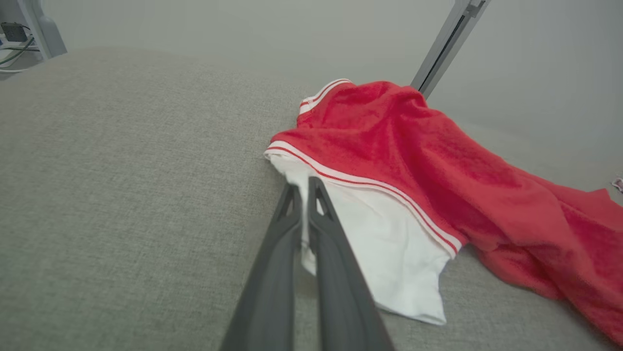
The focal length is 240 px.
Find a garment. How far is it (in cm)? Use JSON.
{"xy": [381, 145], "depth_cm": 20.4}
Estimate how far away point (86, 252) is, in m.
0.128
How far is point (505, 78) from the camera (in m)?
0.594
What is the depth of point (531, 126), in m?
0.673
